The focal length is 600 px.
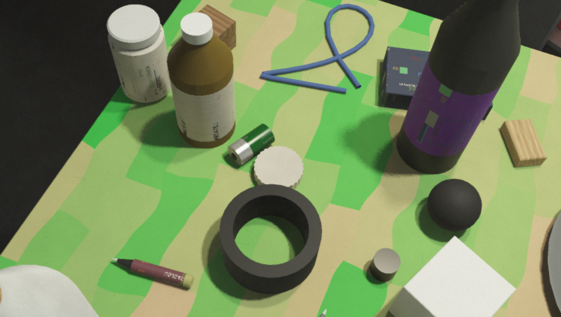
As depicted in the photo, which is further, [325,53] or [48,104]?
[48,104]

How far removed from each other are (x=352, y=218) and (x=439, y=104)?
15.8 centimetres

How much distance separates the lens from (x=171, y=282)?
1.979 ft

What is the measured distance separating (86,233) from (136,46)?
0.678 ft

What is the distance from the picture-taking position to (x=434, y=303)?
1.765 ft

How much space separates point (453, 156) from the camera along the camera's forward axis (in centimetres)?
66.5

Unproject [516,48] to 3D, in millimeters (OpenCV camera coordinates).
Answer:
(211, -99, 534)

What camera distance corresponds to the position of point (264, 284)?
0.585 m

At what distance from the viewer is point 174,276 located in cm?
60.1

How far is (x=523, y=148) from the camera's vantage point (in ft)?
2.280

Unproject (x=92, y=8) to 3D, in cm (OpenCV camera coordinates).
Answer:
(-57.2, -45.6, 181.6)

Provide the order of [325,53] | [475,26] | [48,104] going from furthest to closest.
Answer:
[48,104] > [325,53] > [475,26]

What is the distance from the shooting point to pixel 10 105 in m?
1.617

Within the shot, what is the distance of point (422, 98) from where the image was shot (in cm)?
61.0

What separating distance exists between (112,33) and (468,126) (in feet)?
1.265

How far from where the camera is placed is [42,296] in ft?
1.083

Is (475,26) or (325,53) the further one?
(325,53)

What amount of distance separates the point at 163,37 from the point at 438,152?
12.95 inches

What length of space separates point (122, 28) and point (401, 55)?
0.338 meters

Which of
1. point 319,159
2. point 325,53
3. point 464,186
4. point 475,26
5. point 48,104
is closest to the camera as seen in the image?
point 475,26

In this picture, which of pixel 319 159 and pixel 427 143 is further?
pixel 319 159

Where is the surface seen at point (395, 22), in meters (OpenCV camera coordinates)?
(0.157, -0.187, 0.817)

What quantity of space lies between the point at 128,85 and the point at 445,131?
0.363 meters
